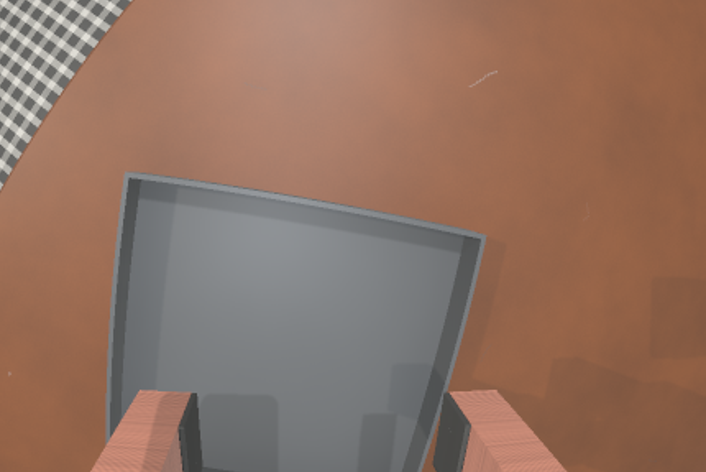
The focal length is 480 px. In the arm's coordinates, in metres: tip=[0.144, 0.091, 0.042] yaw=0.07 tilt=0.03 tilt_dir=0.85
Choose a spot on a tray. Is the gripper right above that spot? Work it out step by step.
Tray: at (289, 336)
Where the gripper would land: (302, 324)
Gap right in the picture ≈ -0.005 m
Gap up in the picture ≈ -0.006 m
Picture right, in the arm's axes = (cos(yaw), sin(yaw)) = (cos(0.07), sin(0.07)) = (0.998, 0.070)
Picture up, in the arm's axes = (-sin(yaw), cos(yaw)) = (-0.070, 0.998)
Move = gap right · picture right + gap up · picture up = -0.005 · (0.998, 0.070) + (-0.006) · (-0.070, 0.998) = (-0.005, -0.006) m
New position = tip + move = (0.144, 0.091) + (-0.005, -0.006) = (0.139, 0.085) m
Distance to move = √((-0.005)² + (-0.006)²) = 0.008 m
Lined up (within 0.02 m)? 0.008 < 0.02, so yes
